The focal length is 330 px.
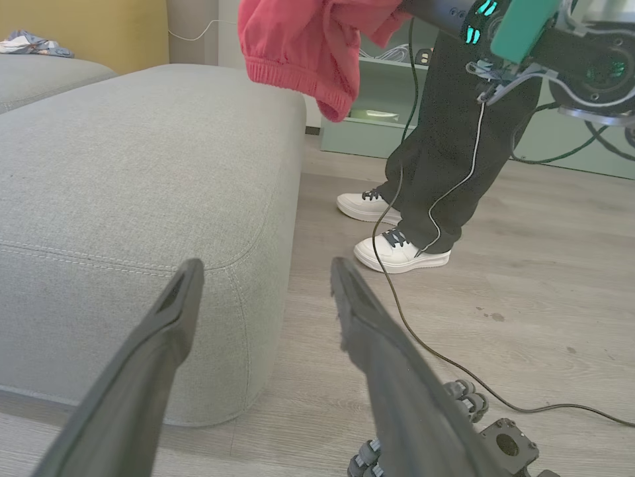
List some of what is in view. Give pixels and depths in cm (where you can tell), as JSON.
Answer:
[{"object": "thin cable", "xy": [450, 364]}, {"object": "pale green shelf", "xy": [362, 138], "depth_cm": 154.8}]

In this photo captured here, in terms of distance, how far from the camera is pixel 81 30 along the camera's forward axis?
0.985 m

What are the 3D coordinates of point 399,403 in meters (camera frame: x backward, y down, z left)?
(-0.065, 0.032, -0.015)

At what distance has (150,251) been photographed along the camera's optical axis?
283 mm

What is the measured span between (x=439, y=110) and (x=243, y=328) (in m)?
0.633

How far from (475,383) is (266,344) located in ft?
1.584

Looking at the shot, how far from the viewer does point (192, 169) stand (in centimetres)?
38.1

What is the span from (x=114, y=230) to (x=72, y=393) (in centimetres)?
21.5

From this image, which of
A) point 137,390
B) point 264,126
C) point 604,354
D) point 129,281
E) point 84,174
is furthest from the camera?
point 604,354

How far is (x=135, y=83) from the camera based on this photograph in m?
0.667

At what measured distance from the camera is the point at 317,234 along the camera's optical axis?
0.985 metres

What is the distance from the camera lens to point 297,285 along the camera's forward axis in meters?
0.791

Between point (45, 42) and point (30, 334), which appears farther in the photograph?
point (45, 42)

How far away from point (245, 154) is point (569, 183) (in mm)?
1892

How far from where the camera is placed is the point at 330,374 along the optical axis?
1.991 ft

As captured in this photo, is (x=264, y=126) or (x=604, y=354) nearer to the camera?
(x=264, y=126)

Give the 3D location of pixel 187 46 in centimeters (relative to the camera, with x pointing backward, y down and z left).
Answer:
(-130.4, -82.8, 55.8)

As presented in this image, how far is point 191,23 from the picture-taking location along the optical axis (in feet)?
4.123
